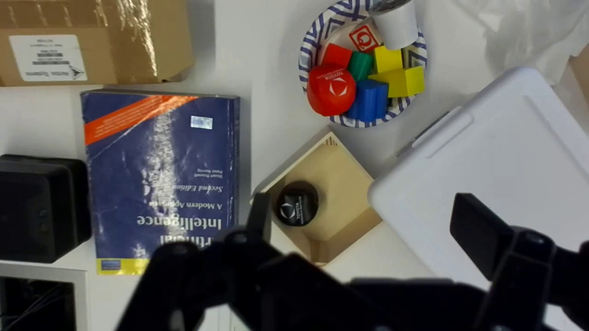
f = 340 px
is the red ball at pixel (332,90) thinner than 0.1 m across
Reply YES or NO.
YES
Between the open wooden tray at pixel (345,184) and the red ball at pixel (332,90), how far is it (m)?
roughly 0.147 m
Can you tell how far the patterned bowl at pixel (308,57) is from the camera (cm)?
Estimated at 40.0 cm.
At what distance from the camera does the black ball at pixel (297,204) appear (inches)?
Roughly 16.3 in.
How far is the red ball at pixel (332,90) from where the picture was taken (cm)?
That's 36.8 cm.
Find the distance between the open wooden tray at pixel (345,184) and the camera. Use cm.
46.5 cm, roughly.
